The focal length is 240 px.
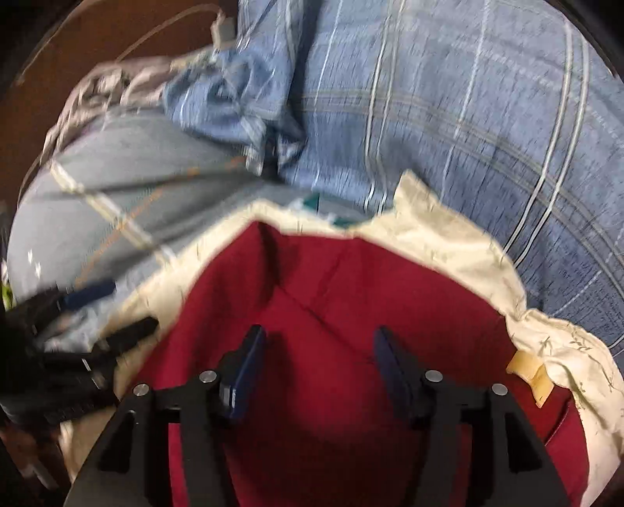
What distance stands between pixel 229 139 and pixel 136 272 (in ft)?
0.608

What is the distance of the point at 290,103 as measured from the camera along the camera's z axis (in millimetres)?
218

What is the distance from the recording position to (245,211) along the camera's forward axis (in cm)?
25.0

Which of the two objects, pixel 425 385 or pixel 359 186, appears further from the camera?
pixel 359 186

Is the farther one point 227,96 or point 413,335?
point 227,96

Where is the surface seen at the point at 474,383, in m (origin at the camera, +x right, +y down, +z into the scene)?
(0.090, 0.066, 0.103)

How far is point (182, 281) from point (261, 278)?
93mm

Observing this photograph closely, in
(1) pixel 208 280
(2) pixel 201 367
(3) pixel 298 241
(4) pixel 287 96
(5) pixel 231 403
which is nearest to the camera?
(5) pixel 231 403

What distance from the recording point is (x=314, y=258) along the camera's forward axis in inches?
6.16

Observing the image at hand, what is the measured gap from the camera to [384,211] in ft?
0.718

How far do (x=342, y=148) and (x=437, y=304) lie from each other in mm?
176

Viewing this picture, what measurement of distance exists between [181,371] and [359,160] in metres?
0.224

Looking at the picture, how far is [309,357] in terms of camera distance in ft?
0.383

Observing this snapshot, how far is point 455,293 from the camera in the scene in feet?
0.434

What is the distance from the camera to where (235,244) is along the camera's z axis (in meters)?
0.151

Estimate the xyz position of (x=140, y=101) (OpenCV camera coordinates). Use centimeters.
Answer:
(-24.6, -23.1, 20.8)

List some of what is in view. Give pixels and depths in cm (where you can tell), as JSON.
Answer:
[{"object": "red garment", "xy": [331, 296], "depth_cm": 13.9}, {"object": "tan label", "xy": [529, 370]}]

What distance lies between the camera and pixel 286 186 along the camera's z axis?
286 mm
